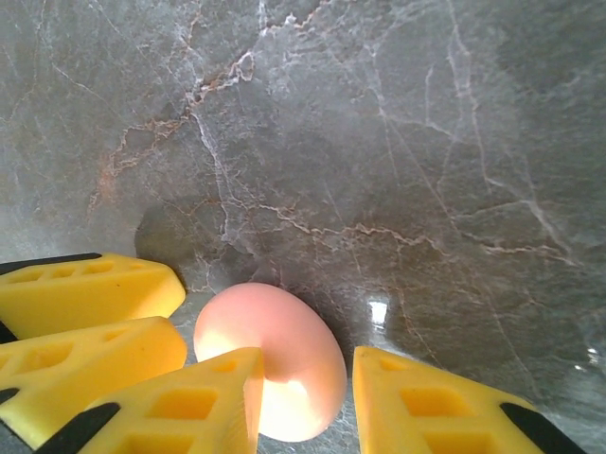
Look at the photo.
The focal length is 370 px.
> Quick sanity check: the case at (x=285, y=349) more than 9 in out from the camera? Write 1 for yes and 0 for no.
0
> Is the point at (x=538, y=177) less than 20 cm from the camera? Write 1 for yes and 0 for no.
1
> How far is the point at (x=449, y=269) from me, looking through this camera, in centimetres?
8.2 cm.
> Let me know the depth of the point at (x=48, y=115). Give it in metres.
0.148 m.
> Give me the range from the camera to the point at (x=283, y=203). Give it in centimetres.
10.0 cm.
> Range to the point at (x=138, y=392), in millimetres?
67 mm.
